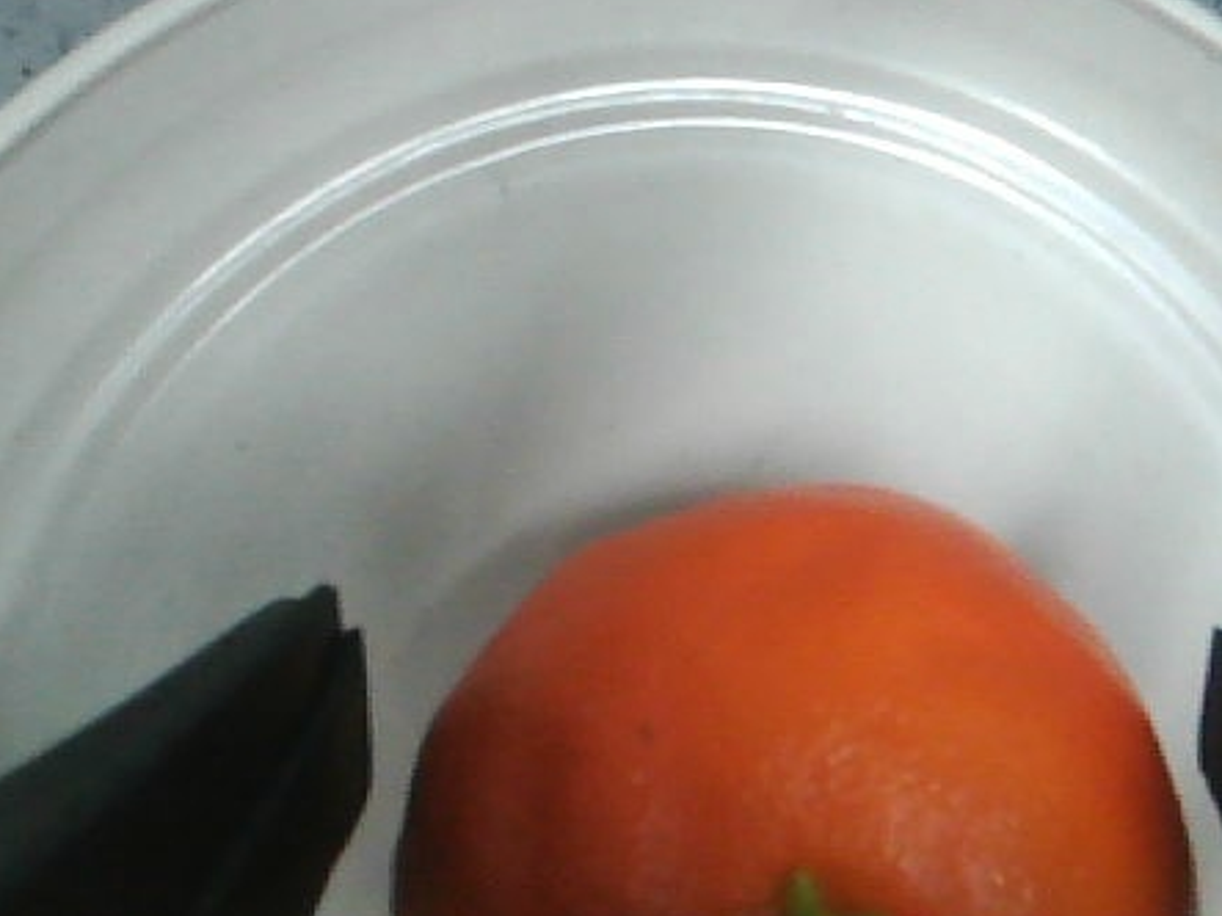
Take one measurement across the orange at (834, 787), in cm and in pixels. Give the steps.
True size ≈ 5.9 cm
Endpoints: (415, 787), (1170, 787)
Size in the image = 1170 - 415 = 755 px
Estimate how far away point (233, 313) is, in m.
0.158
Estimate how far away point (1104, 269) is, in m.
0.178
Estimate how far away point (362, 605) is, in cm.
15.3
